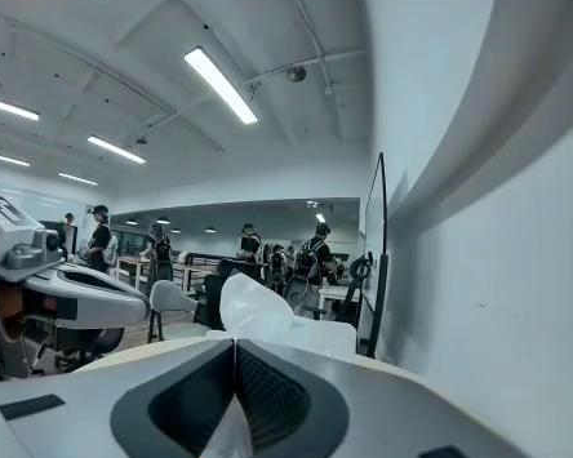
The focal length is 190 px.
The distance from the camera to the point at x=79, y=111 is 208 cm.
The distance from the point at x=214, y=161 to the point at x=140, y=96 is 201 cm.
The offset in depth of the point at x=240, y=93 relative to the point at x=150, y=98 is -30 cm.
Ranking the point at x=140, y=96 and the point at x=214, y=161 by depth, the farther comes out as the point at x=214, y=161.
